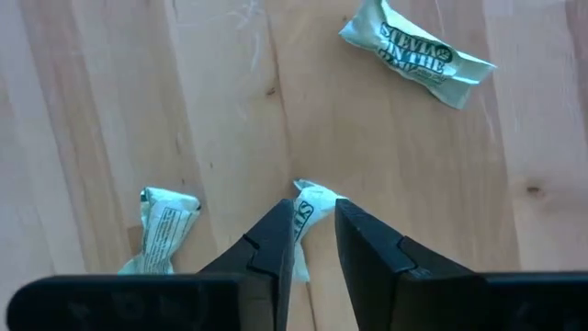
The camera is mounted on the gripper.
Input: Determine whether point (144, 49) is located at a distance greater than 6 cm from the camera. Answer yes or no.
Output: Yes.
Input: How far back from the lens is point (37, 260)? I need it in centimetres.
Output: About 15.2 cm.
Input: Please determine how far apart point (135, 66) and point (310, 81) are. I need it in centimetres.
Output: About 8.1 cm.
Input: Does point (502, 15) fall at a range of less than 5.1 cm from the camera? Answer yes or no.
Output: No.
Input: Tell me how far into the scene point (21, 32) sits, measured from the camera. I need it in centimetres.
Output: About 14.2 cm.
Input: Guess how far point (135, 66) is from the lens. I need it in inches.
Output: About 5.4 in.
